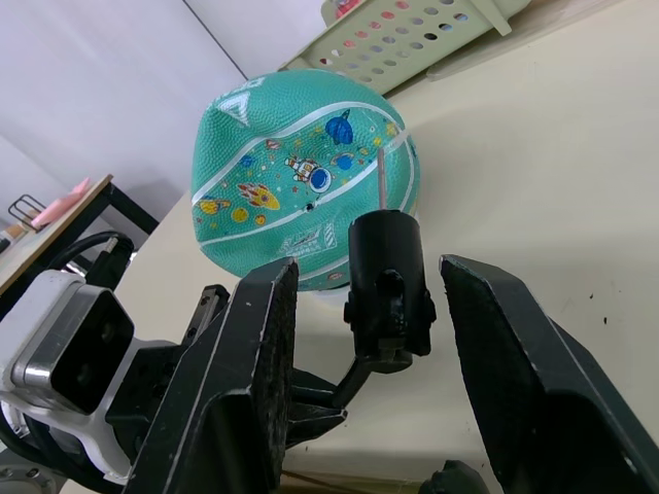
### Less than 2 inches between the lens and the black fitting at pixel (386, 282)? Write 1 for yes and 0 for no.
0

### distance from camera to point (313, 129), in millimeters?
248 millimeters

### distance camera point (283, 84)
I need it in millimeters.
254 millimeters

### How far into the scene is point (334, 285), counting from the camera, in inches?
11.2 inches

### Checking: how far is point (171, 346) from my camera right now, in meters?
0.190 meters

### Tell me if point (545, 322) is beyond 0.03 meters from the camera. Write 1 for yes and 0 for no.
1

